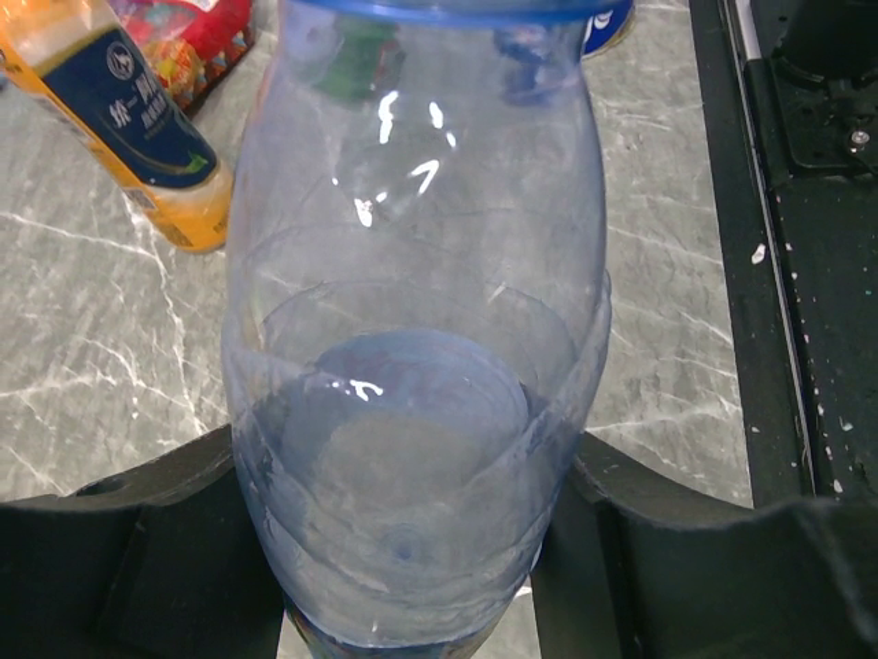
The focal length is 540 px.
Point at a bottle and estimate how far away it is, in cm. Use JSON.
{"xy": [72, 58], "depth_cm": 26.8}
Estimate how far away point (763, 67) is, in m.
0.390
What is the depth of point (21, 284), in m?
0.420
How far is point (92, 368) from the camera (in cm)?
36.8
